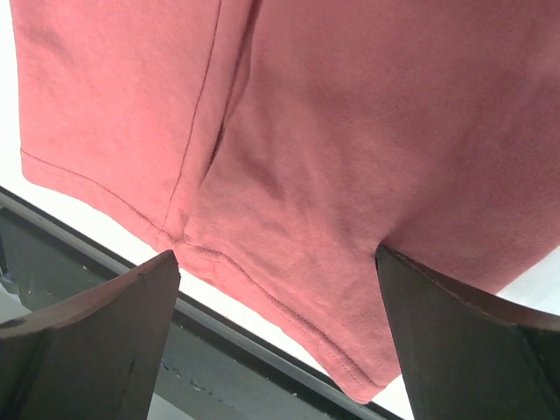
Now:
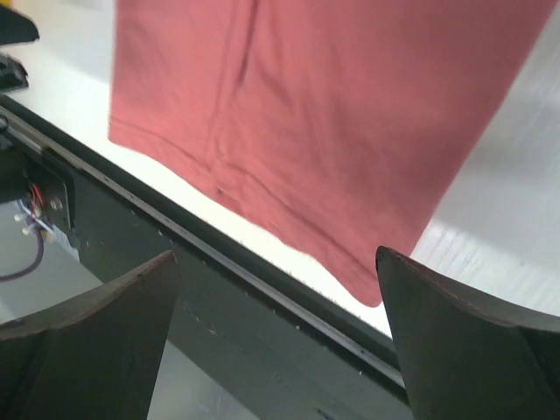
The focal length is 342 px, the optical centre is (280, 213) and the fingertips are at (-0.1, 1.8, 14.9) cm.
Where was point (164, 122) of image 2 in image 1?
[105, 169]
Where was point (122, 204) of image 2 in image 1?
[68, 257]
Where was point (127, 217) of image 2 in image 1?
[78, 271]
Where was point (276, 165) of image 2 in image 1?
[261, 256]
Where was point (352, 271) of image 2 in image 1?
[346, 370]
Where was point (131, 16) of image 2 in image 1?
[41, 26]
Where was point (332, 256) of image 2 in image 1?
[323, 351]
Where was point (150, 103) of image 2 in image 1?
[81, 143]
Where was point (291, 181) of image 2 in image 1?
[279, 273]
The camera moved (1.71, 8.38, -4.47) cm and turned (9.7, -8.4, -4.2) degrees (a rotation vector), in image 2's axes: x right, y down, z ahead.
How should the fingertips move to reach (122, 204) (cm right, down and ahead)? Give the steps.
Match in image 1: (68, 257)
Lens distortion: small
Corrected for the turn = (68, 257) rotated by (-9.7, 8.4, 4.2) degrees = (122, 299)
Disparity in y = 299 - 204 = 95 px
Pixels from centre = 299 - 213 = 86 px
Depth = (focal length * move down - pixels from centre * move ahead) / disparity = (342 * 8.38 - 86 * (-4.47)) / 95 = (2865.96 - (-384.42)) / 95 = 3250.38 / 95 = 34.2 cm
Right of the camera: about -16.0 cm
Down from the camera: about -0.9 cm
From the fingertips = (right, down, depth) - fingertips = (-16.0, -0.9, 34.2) - (-0.1, 1.8, 14.9) = (-15.9, -2.7, 19.3) cm
Between the fingers? no
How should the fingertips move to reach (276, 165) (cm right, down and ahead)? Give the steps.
Match in image 1: (261, 256)
Lens distortion: small
Corrected for the turn = (261, 256) rotated by (-9.7, 8.4, 4.2) degrees = (306, 317)
Disparity in y = 317 - 165 = 152 px
Pixels from centre = 317 - 213 = 104 px
Depth = (focal length * move down - pixels from centre * move ahead) / disparity = (342 * 8.38 - 104 * (-4.47)) / 152 = (2865.96 - (-464.88)) / 152 = 3330.84 / 152 = 21.9 cm
Right of the camera = (x - centre x) * depth / focal length = (276 - 280) * 21.9 / 342 = -0.3 cm
Down from the camera = (y - centre y) * depth / focal length = (165 - 213) * 21.9 / 342 = -3.1 cm
From the fingertips = (right, down, depth) - fingertips = (-0.3, -3.1, 21.9) - (-0.1, 1.8, 14.9) = (-0.2, -4.9, 7.0) cm
Between the fingers? no
